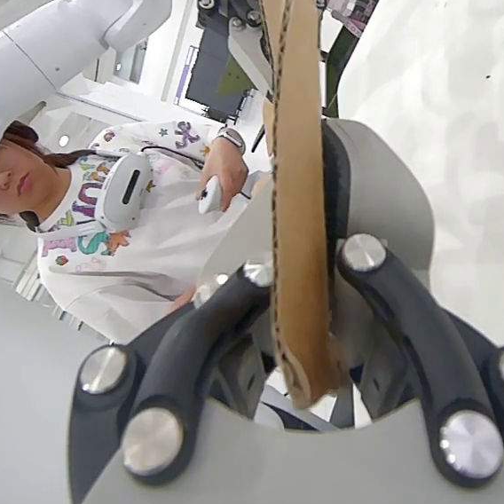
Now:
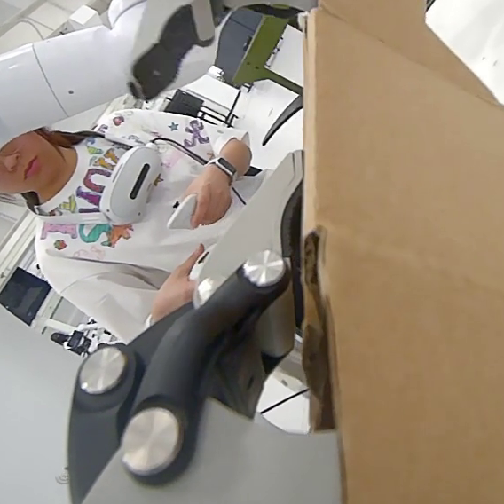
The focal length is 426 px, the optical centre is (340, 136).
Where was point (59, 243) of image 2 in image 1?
[60, 259]
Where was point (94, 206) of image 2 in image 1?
[90, 217]
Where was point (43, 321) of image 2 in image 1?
hidden
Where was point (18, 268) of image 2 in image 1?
hidden
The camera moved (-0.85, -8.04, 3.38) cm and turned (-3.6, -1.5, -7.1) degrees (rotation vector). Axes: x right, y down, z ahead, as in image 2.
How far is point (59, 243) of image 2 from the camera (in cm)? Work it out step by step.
Same point in image 1: (60, 259)
Lens distortion: too large to triangulate
Depth by eye: about 73.5 cm
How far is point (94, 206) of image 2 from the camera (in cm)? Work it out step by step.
Same point in image 1: (90, 217)
Lens distortion: too large to triangulate
Depth by eye: about 75.7 cm
